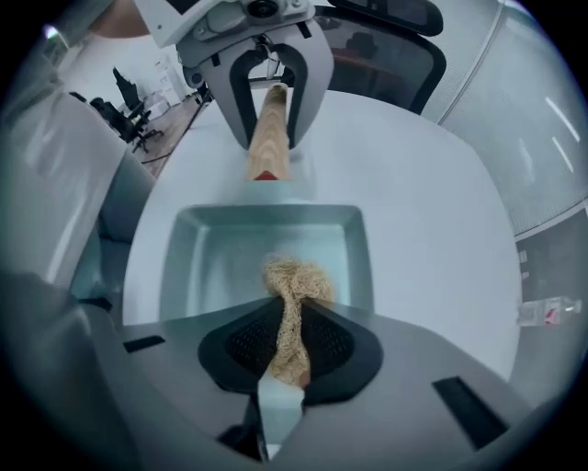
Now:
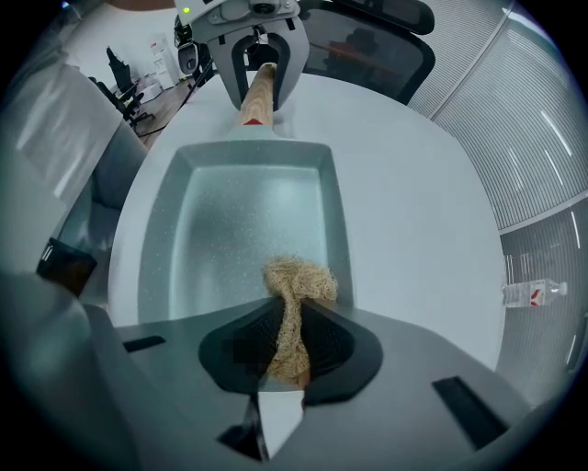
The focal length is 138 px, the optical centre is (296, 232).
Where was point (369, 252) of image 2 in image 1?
[394, 316]
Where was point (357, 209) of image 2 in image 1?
[385, 269]
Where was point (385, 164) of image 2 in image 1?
[411, 204]
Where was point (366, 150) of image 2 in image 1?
[391, 188]
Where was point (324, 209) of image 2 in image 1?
[351, 278]
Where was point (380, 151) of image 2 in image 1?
[406, 187]
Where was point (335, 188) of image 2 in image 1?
[367, 265]
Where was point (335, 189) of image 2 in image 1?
[367, 267]
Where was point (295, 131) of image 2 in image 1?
[312, 170]
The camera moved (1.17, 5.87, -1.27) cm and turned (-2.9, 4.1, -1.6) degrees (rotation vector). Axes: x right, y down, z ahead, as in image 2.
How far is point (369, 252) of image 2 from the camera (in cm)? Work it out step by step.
Match in image 1: (394, 316)
Lens distortion: too large to triangulate
Estimated depth ≈ 13.0 cm
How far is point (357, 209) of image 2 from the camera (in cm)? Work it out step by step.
Match in image 1: (385, 269)
Lens distortion: too large to triangulate
Estimated depth ≈ 14.3 cm
